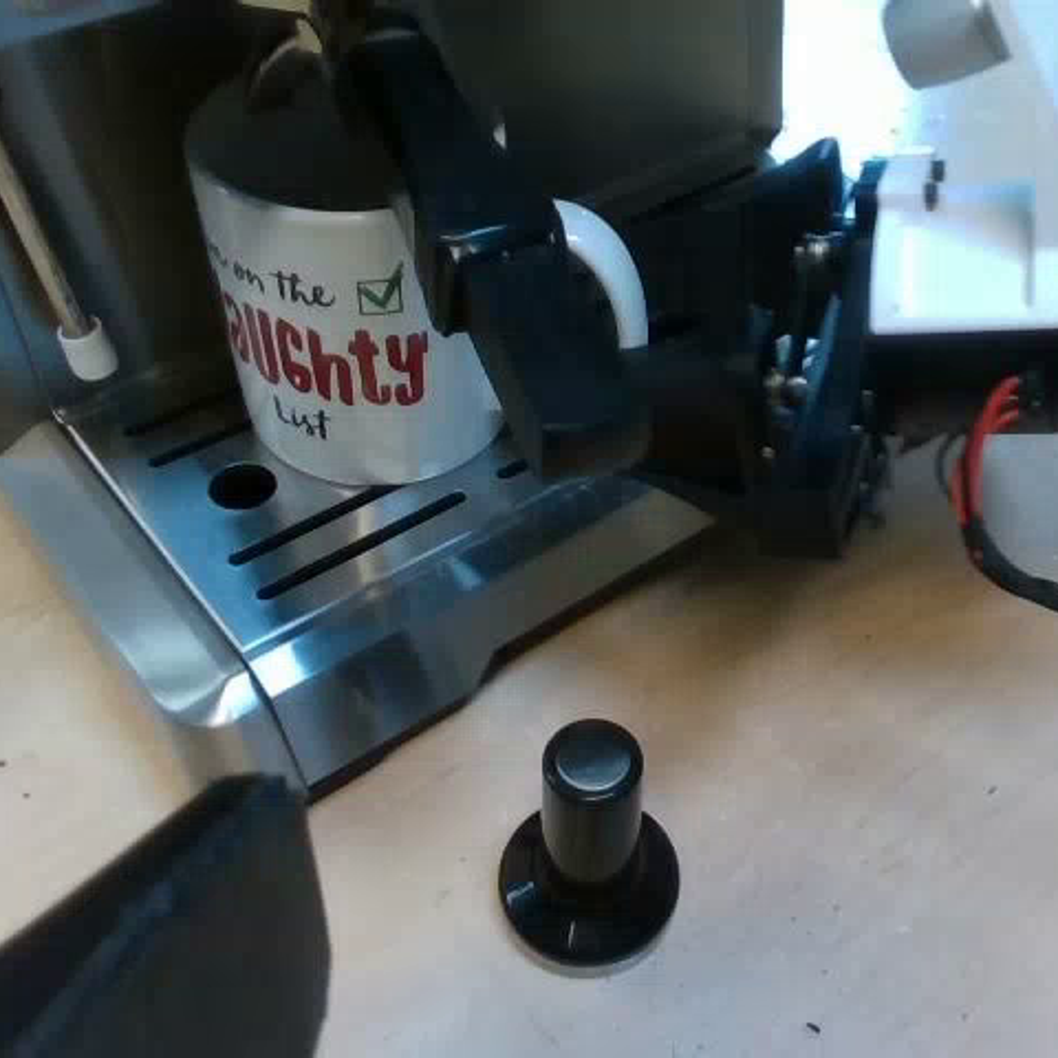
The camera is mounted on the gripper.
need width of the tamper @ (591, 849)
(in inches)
about 1.8 in
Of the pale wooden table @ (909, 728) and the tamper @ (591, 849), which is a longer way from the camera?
the pale wooden table
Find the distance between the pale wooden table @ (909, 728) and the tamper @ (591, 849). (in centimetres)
about 12.7 cm
